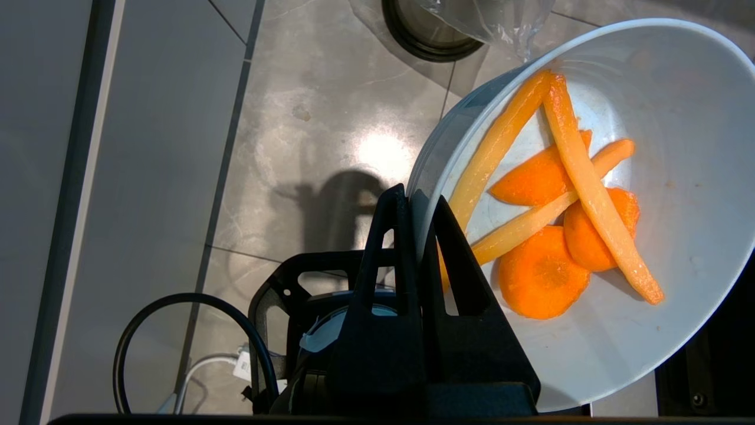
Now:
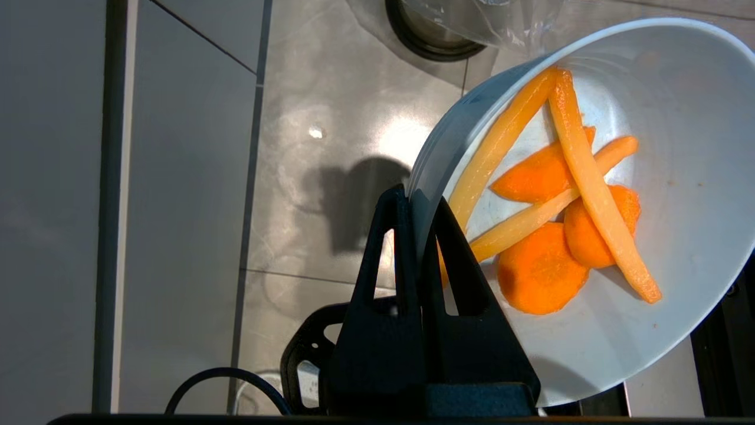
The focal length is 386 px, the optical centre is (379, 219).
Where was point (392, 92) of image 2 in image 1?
[379, 85]
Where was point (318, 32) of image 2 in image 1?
[312, 16]
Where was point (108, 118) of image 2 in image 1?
[90, 37]
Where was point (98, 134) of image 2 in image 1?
[77, 51]
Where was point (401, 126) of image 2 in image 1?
[386, 119]
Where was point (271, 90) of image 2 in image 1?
[259, 67]
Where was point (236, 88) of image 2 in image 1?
[224, 53]
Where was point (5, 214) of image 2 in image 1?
out of view
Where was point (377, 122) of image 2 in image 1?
[362, 112]
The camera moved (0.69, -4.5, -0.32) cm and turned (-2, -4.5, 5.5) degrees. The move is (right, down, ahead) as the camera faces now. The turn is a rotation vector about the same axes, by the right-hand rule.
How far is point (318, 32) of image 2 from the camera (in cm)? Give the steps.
In image 1: (312, 16)
Lens distortion: small
Corrected for the turn = (312, 16) rotated by (2, 4.5, -5.5) degrees = (322, 7)
Shift in y = 7 - 32 = -25 px
Pixels from centre = 7 - 219 = -212 px
Depth = (focal length × move down - pixels from centre × move ahead) / shift = (386 × (-4.5) - (-212) × (-0.32)) / (-25) = (-1737 - 67.84) / (-25) = -1804.84 / (-25) = 72.2 cm
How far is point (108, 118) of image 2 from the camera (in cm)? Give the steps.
In image 1: (90, 37)
Lens distortion: small
Corrected for the turn = (90, 37) rotated by (2, 4.5, -5.5) degrees = (115, 57)
Shift in y = 57 - 118 = -61 px
Pixels from centre = 57 - 219 = -162 px
Depth = (focal length × move down - pixels from centre × move ahead) / shift = (386 × (-4.5) - (-162) × (-0.32)) / (-61) = (-1737 - 51.84) / (-61) = -1788.84 / (-61) = 29.3 cm
